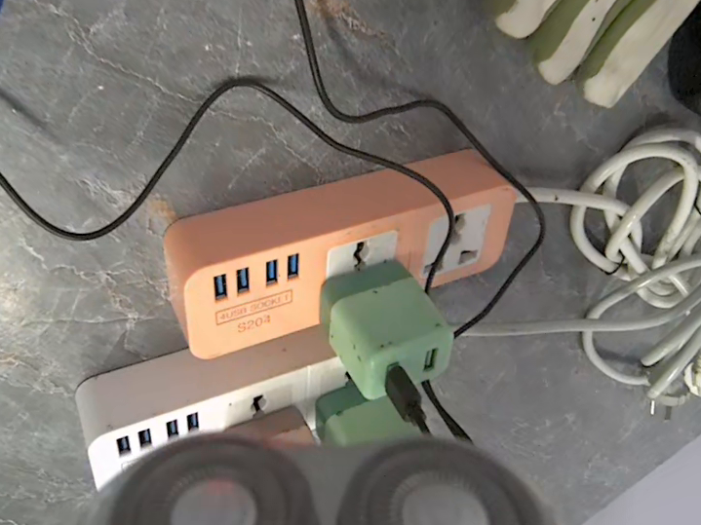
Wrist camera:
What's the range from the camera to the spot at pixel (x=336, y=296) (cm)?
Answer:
27.6 cm from the camera.
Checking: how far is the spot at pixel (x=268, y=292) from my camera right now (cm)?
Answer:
About 27.0 cm.
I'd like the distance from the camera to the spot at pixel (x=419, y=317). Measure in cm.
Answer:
27.0 cm from the camera.
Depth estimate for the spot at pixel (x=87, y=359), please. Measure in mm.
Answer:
286 mm from the camera.
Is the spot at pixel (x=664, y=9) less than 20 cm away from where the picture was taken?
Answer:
no
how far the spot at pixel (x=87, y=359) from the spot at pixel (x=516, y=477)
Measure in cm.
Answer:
About 25.6 cm, straight-line.
